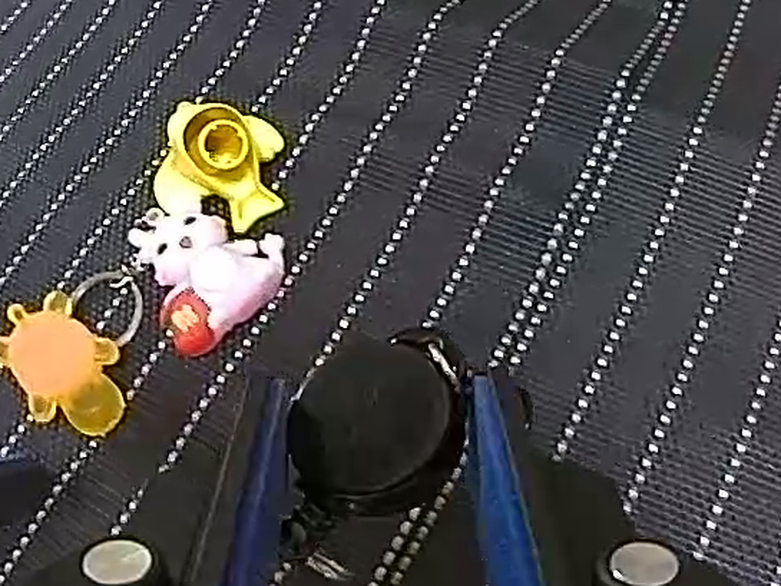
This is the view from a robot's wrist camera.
Want the pink rubber pig keychain closer to the image centre? Push it from which side, left or right?
Answer:
Left
Suppose a camera move to centre the pink rubber pig keychain is too small. Which side of centre will the pink rubber pig keychain still be on, left or right?
Answer:
Left
